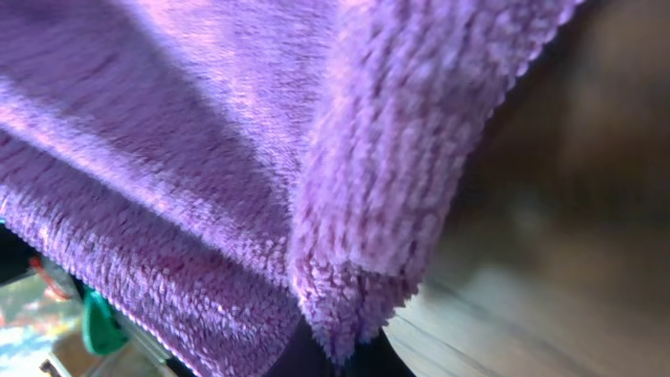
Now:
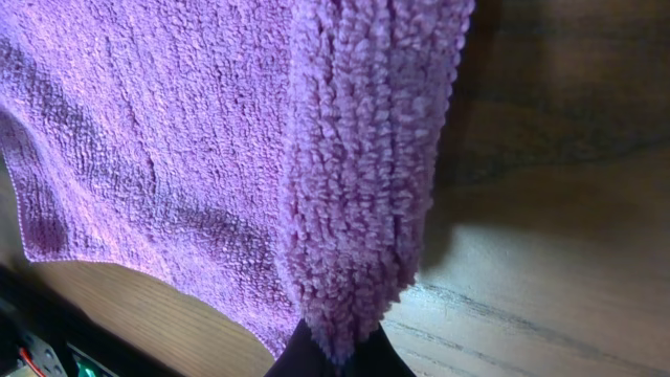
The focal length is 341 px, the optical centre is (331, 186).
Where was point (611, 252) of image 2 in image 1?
out of view
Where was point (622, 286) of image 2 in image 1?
out of view
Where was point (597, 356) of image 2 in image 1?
out of view
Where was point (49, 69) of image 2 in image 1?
out of view
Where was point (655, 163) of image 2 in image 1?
out of view
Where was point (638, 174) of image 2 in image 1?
out of view
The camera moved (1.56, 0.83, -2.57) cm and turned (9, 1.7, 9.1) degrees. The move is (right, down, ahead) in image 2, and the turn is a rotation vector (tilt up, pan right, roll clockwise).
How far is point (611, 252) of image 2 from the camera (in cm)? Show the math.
Same point in image 1: out of view, so can't triangulate
Depth by eye ~ 8.2 cm
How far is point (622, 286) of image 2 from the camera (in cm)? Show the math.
Same point in image 1: out of view, so can't triangulate
Depth by eye ~ 8.4 cm
